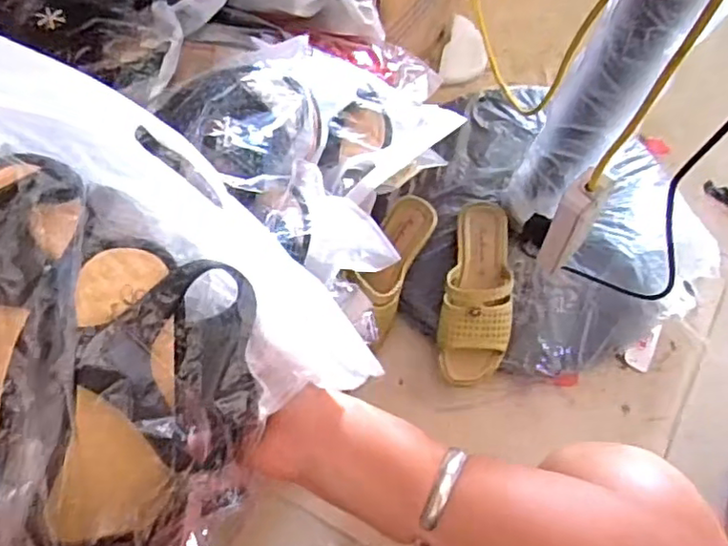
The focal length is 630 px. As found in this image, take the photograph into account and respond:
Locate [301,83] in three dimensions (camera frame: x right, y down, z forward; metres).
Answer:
(-0.047, -0.143, 0.473)

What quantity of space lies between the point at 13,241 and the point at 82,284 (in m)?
0.047

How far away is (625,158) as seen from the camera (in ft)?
3.061

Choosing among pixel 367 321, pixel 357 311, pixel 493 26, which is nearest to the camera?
pixel 357 311

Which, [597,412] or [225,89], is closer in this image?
[225,89]

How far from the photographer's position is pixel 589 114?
2.014 feet

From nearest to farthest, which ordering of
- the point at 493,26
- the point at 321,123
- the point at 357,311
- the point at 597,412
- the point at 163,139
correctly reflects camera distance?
the point at 163,139
the point at 321,123
the point at 357,311
the point at 597,412
the point at 493,26

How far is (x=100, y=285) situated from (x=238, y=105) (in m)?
0.157

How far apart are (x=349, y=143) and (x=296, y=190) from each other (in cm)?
9.9

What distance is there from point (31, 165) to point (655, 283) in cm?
69.9

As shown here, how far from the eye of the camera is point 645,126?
3.196 feet

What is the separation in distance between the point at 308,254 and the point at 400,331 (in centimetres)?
36.6

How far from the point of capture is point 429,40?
3.315 feet

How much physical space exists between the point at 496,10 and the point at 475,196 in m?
0.427

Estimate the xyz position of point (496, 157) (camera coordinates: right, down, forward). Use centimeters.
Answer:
(19.0, -16.6, 90.2)

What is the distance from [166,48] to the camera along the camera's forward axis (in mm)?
477

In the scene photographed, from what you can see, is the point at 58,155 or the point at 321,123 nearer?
the point at 58,155

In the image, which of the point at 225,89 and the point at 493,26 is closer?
the point at 225,89

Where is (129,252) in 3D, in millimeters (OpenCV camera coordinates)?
(-125, -11, 335)

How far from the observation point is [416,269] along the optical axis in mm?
864

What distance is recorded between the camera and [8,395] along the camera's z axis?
0.969 ft

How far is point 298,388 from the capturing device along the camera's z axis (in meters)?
0.335

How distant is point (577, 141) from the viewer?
26.31 inches
